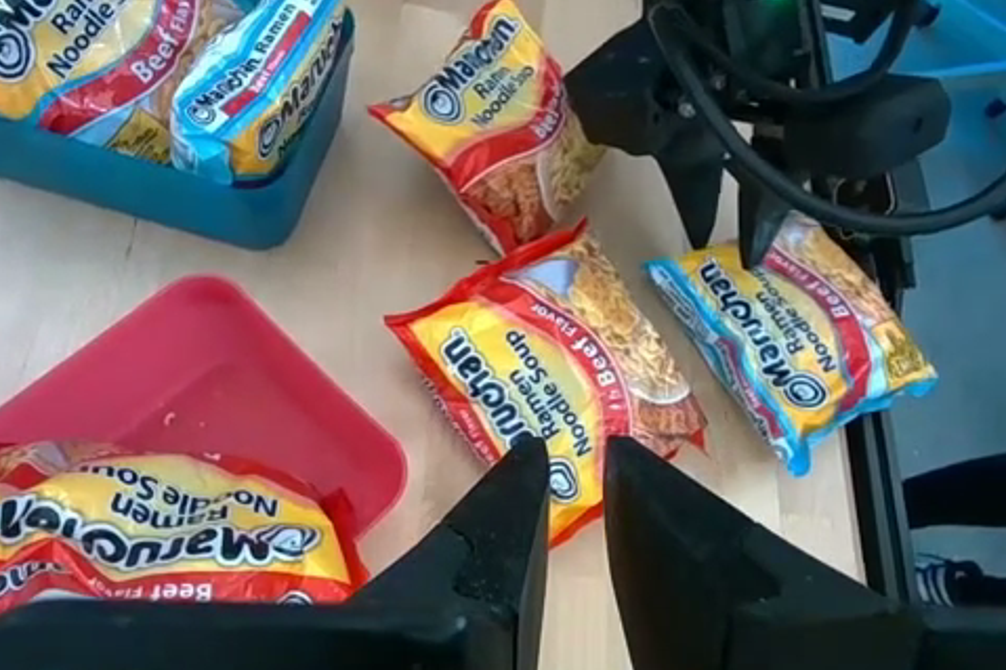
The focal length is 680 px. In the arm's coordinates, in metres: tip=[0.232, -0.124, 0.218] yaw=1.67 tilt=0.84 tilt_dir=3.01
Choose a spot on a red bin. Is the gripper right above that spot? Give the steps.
Red bin: pixel (190, 410)
Spot straight below the gripper: (410, 600)
Offset right in the picture ≈ -0.108 m
Offset up in the picture ≈ 0.080 m
Picture right, in the arm's axes = (cos(yaw), sin(yaw)) = (cos(1.67), sin(1.67)) = (-0.099, 0.995)
Picture up, in the arm's axes = (-sin(yaw), cos(yaw)) = (-0.995, -0.099)
Move = offset right · picture right + offset up · picture up = -0.108 · (-0.099, 0.995) + 0.080 · (-0.995, -0.099) = (-0.069, -0.115) m
Target = tip + move = (0.232, -0.124) + (-0.069, -0.115) = (0.163, -0.239) m
Length of the move = √((-0.069)² + (-0.115)²) = 0.134 m
Lined up (within 0.02 m)? 0.134 ≥ 0.02, so no
